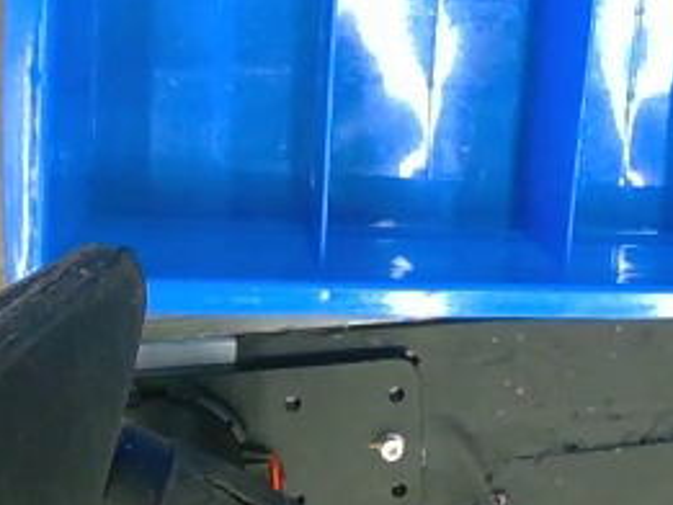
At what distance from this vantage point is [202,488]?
11.29 inches

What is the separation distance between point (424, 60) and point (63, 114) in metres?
0.13

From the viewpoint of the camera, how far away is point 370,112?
37.9 centimetres

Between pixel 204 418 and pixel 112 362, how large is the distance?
0.24 meters

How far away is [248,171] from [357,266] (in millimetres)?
72

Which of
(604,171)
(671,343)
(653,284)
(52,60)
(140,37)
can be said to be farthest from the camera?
(671,343)

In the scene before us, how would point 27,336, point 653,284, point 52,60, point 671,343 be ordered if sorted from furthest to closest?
point 671,343
point 653,284
point 52,60
point 27,336

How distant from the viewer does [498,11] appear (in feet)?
1.22

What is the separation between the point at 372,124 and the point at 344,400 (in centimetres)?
11.0

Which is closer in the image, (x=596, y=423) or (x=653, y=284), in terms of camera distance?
(x=653, y=284)

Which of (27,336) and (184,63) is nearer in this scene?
(27,336)

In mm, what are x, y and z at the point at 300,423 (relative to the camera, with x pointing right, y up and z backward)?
(-13, -66, -409)

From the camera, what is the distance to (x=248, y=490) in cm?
29.6

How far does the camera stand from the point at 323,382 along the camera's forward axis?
1.330 ft

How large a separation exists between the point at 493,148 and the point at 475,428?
0.12m

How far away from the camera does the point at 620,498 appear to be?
0.43m

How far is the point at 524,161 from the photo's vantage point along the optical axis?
385 millimetres

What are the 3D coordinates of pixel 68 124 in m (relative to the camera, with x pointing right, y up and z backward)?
(-0.083, 0.041, -0.325)

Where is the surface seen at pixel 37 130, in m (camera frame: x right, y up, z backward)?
(-0.082, 0.035, -0.290)

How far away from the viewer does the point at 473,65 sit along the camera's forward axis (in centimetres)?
37.7

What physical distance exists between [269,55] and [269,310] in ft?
0.35

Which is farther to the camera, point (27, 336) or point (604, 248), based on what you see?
point (604, 248)

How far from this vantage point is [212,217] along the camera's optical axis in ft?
1.26
